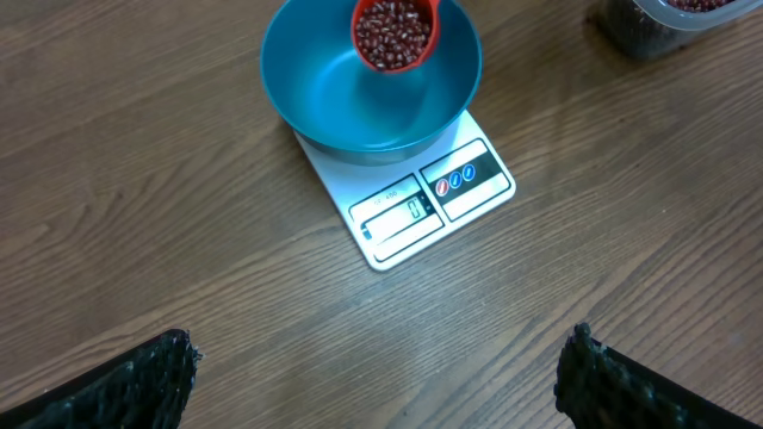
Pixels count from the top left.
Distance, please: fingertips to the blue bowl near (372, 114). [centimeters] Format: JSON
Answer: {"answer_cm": 28.2}
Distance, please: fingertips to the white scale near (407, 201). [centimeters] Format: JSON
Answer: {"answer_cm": 25.3}
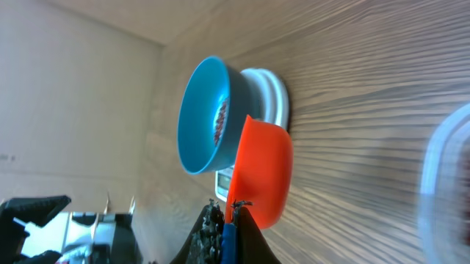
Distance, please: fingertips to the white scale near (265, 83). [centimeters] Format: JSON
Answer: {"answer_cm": 25.8}
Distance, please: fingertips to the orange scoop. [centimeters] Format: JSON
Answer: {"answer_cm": 3.0}
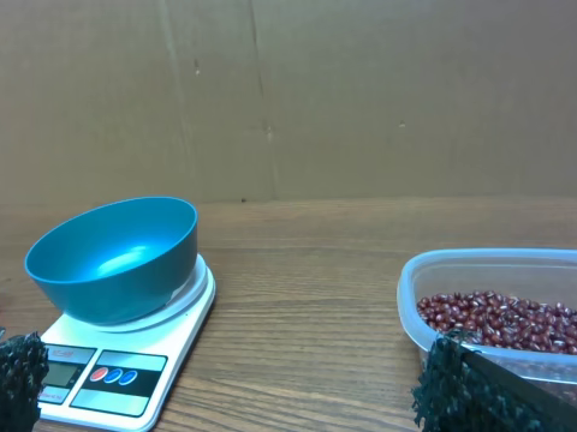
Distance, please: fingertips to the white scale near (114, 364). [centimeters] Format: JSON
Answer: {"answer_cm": 28.0}
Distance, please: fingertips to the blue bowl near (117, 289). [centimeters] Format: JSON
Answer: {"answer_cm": 24.8}
